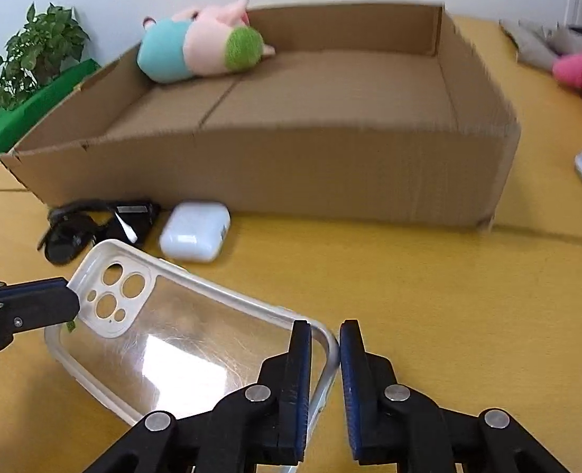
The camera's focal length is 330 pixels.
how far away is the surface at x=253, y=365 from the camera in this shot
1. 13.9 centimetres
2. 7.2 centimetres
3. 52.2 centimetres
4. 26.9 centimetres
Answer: 1
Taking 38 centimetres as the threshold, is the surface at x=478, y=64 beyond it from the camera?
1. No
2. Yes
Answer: 1
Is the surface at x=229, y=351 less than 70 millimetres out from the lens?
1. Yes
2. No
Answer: 2
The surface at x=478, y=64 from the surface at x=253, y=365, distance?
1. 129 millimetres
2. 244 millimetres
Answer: 2
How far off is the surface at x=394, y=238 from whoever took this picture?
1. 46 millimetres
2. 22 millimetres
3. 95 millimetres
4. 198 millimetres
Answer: 4
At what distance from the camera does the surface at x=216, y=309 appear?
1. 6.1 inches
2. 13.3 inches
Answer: 1
